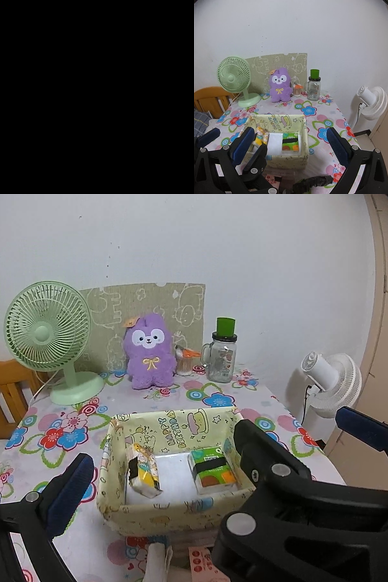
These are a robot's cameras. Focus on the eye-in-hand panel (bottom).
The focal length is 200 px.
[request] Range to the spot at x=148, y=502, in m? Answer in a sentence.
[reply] The spot at x=148, y=502 is at a depth of 0.242 m.
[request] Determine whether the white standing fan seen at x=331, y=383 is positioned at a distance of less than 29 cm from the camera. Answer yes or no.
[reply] no
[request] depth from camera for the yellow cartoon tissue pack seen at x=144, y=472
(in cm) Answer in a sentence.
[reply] The range from the camera to the yellow cartoon tissue pack seen at x=144, y=472 is 23.5 cm.
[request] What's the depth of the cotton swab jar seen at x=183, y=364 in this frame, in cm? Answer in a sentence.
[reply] Along the camera's viewing axis, the cotton swab jar seen at x=183, y=364 is 58.9 cm out.
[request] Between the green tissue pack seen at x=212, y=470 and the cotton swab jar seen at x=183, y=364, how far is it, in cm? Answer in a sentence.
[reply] The real-world distance between the cotton swab jar seen at x=183, y=364 and the green tissue pack seen at x=212, y=470 is approximately 37.6 cm.
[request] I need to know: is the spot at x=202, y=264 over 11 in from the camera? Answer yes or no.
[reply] yes
